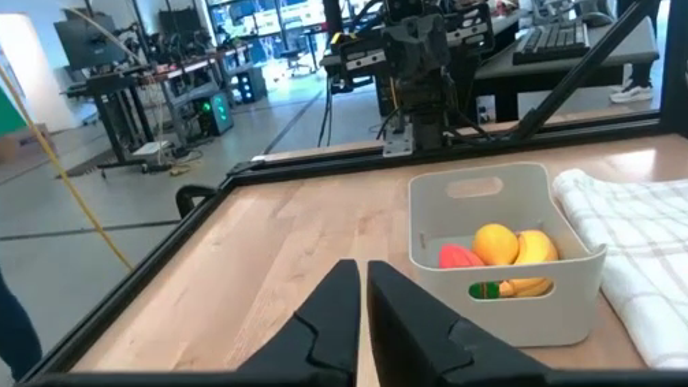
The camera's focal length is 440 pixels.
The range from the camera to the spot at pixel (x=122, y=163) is 4.25 metres.
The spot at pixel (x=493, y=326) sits 0.34 metres from the camera.
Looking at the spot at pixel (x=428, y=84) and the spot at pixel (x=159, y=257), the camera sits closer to the spot at pixel (x=159, y=257).
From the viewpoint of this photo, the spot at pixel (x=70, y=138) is 5.12 metres away.
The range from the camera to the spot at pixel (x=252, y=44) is 5.00 metres.
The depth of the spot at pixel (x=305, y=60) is 5.12 metres.
